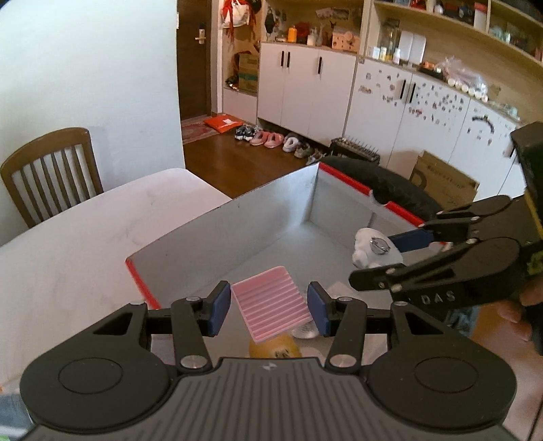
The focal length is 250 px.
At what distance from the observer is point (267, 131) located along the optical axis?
2444 mm

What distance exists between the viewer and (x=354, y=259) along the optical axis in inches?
8.06

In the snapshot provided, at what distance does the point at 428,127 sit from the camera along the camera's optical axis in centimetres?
130.6

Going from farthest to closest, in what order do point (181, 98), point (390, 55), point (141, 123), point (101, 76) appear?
point (181, 98) → point (390, 55) → point (141, 123) → point (101, 76)

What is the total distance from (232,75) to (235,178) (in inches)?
57.26

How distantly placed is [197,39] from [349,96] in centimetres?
184.7

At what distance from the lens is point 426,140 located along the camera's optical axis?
4.440ft

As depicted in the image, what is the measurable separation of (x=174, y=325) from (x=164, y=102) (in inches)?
46.94

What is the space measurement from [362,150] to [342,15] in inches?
49.66

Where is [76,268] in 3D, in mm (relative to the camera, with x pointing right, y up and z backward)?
(-293, -65, -302)

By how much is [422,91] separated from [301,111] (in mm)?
1052

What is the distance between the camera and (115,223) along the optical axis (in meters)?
0.381

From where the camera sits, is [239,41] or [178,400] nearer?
[178,400]

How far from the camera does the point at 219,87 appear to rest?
2606 millimetres

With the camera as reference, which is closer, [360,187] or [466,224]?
[466,224]

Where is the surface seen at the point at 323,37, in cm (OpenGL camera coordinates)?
(48.0, 166.8, -176.0)

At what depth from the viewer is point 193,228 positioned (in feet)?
0.800

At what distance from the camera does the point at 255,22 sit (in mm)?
2109

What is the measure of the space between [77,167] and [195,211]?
78.3cm

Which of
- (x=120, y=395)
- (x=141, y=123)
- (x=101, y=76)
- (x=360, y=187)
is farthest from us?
(x=141, y=123)

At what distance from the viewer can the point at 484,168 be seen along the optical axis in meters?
1.115

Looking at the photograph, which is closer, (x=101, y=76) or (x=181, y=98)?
(x=101, y=76)

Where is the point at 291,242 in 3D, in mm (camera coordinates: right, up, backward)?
(33, -23, -375)
